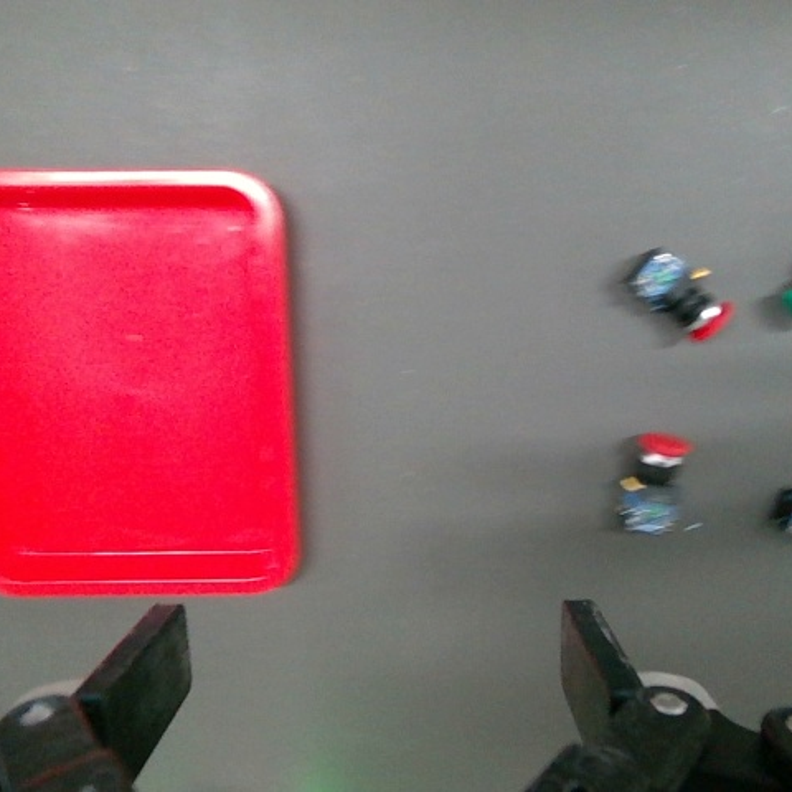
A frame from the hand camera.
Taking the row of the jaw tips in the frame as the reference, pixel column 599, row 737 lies below it.
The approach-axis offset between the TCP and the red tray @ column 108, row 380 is 36 centimeters.
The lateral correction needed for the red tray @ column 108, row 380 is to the left.
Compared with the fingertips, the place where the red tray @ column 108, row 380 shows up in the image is higher.
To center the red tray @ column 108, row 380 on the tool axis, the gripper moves 24 centimeters left and 5 centimeters up.
